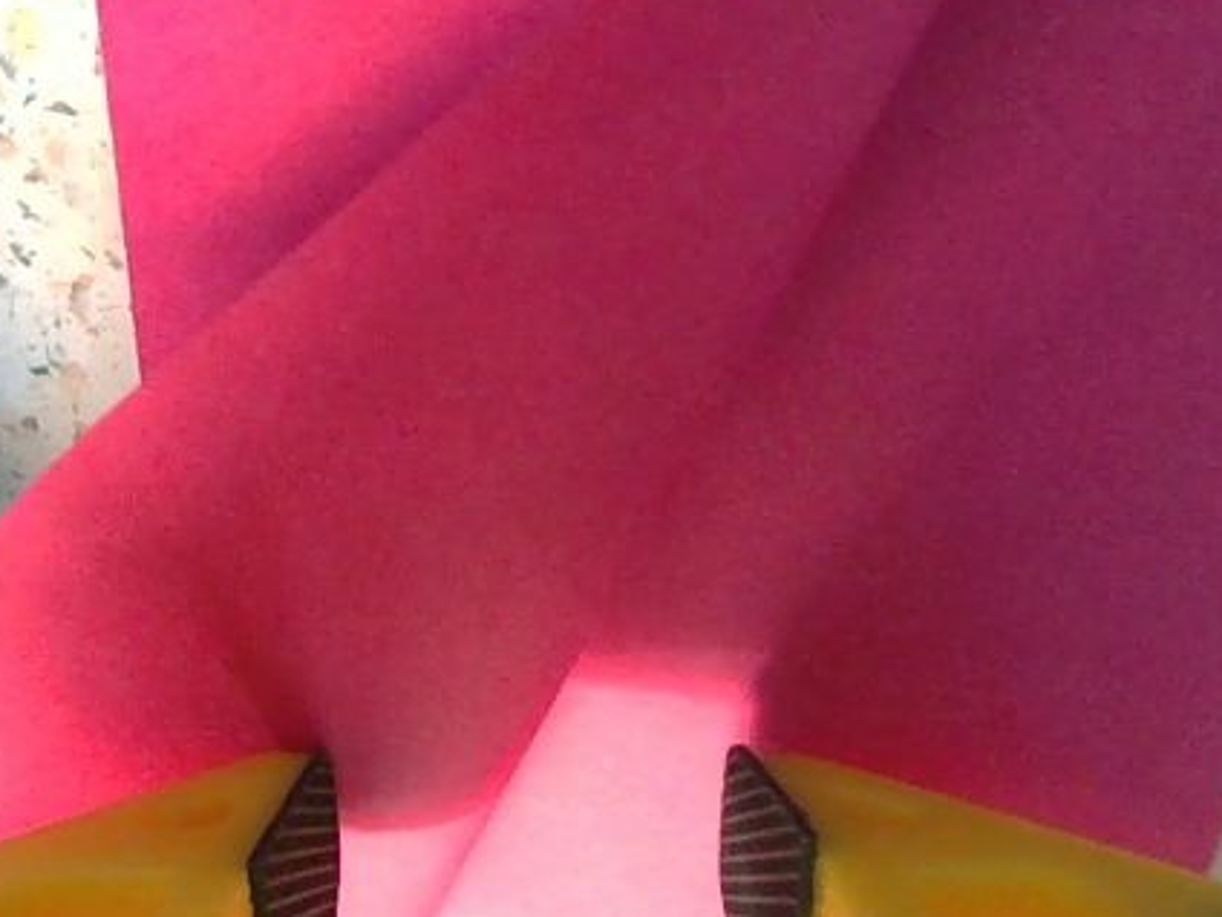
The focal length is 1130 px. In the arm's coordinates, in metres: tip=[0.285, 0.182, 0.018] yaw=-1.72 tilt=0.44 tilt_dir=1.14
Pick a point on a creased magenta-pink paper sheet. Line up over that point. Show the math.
Creased magenta-pink paper sheet: at (745, 284)
Going straight down, the gripper lands at: (566, 754)
Gap right in the image ≈ 0.014 m
Gap up in the image ≈ 0.045 m
Image right, in the arm's axes = (cos(yaw), sin(yaw)) = (cos(-1.72), sin(-1.72)) = (-0.149, -0.989)
Image up, in the arm's axes = (-sin(yaw), cos(yaw)) = (0.989, -0.149)
Move = gap right * image right + gap up * image up = 0.014 * (-0.149, -0.989) + 0.045 * (0.989, -0.149) = (0.042, -0.021) m
New position = tip + move = (0.285, 0.182) + (0.042, -0.021) = (0.327, 0.161) m
Distance to move = sqrt(0.042^2 + (-0.021)^2) = 0.047 m
Lined up before the move (within 0.02 m)? 0.047 >= 0.02, so no
